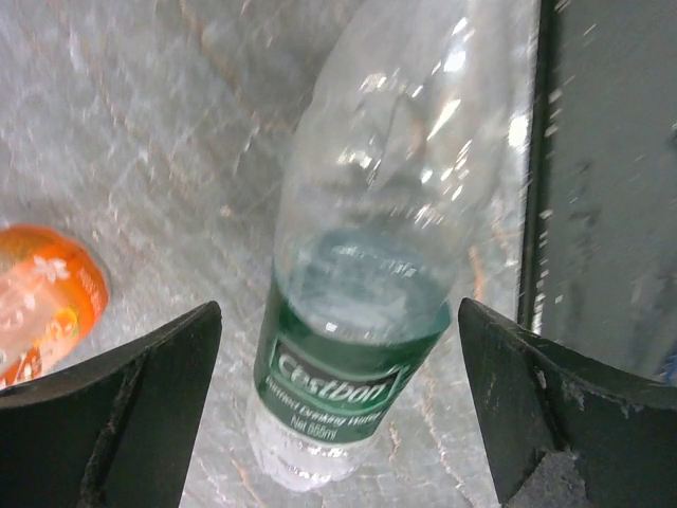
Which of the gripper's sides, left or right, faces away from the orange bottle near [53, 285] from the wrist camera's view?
right
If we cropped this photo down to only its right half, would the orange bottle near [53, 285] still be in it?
no
